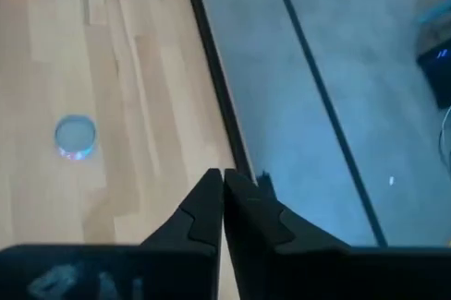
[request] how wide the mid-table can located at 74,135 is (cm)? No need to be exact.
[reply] 6cm
